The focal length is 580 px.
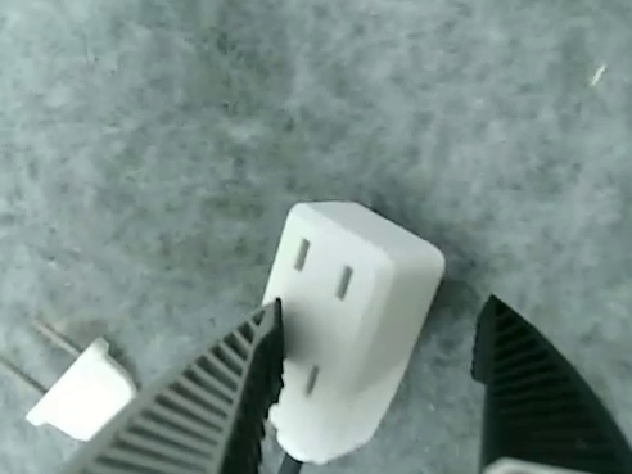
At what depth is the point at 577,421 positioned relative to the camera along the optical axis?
0.283 feet

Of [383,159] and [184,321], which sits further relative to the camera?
[184,321]

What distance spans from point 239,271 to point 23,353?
0.072 metres

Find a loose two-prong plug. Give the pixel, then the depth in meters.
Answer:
[80,391], 0.149 meters

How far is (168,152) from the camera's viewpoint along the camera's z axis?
14.2 centimetres

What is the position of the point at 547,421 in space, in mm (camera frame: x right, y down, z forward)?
(35, 28, 87)

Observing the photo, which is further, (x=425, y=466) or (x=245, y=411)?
(x=425, y=466)

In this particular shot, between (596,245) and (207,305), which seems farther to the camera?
(207,305)

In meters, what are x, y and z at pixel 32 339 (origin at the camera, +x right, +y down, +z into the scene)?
(-0.078, 0.028, 0.167)

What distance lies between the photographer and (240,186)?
0.455 feet

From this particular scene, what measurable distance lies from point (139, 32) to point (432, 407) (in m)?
0.112

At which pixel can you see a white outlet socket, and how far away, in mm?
(355, 311), 108 mm

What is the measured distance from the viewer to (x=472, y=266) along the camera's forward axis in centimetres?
12.8

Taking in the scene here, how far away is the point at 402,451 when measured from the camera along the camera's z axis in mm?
143

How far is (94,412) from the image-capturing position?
0.495ft

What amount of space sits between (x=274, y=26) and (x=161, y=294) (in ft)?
0.238

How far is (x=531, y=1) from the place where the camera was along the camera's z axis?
112mm

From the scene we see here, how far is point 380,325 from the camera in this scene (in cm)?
10.9

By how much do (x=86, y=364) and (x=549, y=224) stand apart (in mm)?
115
